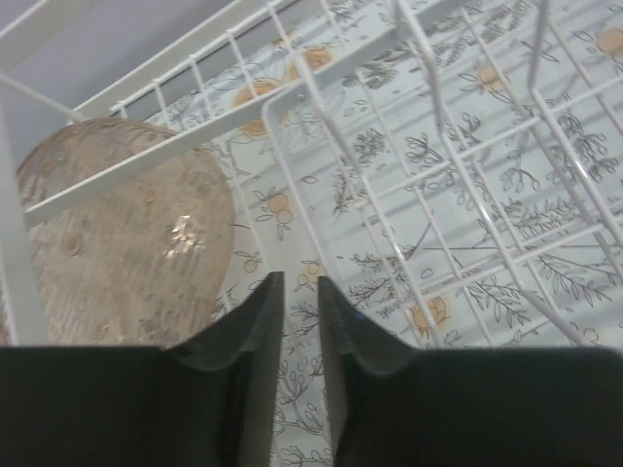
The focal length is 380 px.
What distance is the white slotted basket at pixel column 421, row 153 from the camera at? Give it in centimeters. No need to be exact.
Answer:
21 cm.
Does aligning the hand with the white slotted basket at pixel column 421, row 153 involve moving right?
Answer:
Yep.
